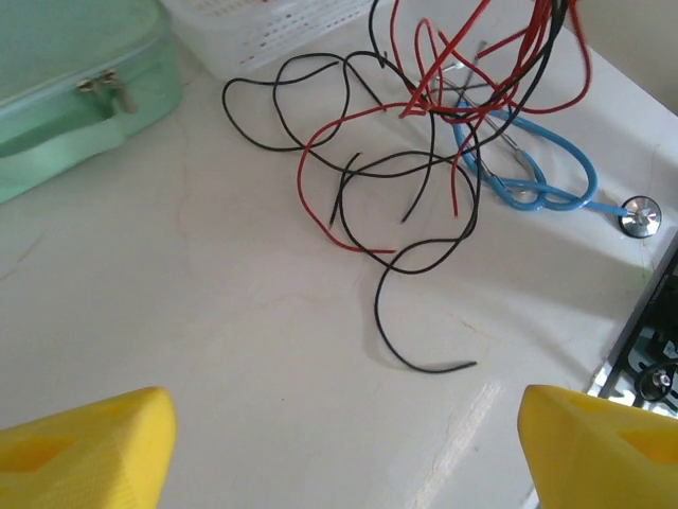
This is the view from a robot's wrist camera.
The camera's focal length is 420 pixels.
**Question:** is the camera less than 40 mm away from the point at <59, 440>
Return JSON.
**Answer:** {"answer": false}

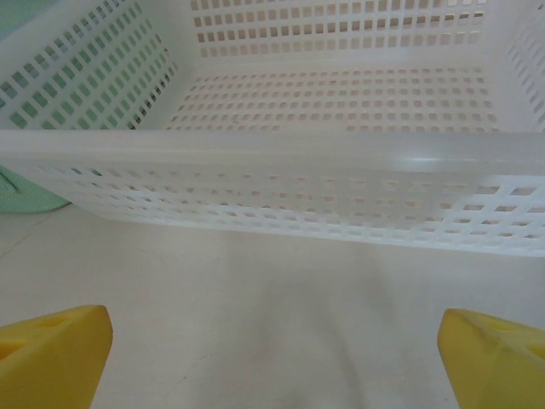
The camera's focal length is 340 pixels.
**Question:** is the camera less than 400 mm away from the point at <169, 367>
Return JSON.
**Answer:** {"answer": true}

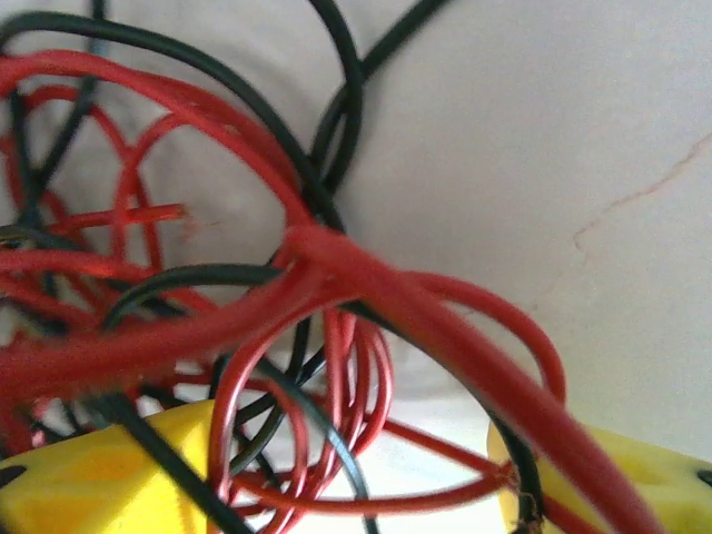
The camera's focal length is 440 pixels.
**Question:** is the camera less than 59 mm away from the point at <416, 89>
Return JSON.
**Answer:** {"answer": false}

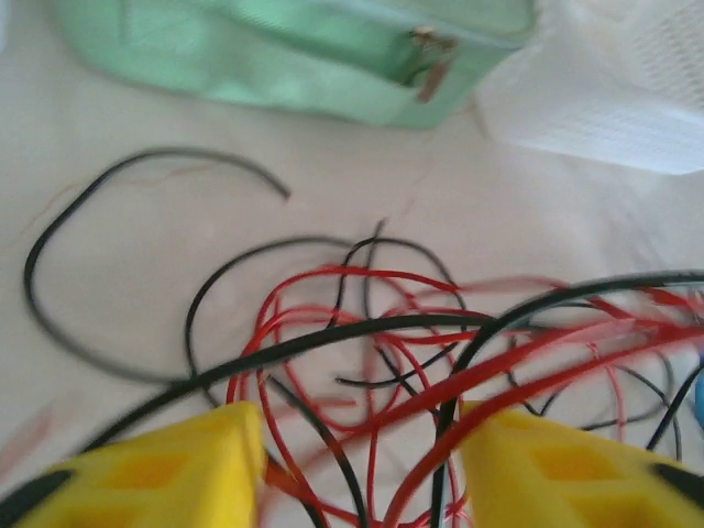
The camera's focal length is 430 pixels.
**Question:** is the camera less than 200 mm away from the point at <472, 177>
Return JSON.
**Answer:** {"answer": false}

